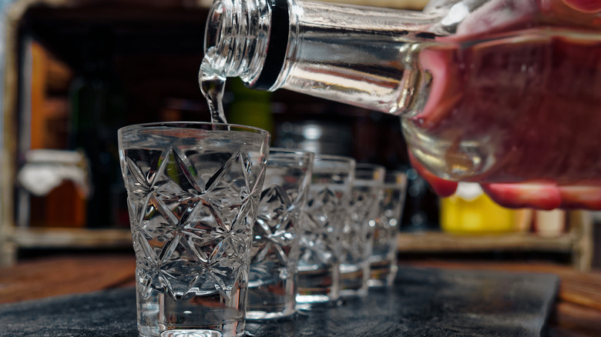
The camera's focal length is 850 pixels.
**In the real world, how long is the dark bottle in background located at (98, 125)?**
approximately 0.273 m

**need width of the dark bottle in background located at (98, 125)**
approximately 0.072 m

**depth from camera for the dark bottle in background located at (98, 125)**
approximately 1.154 m

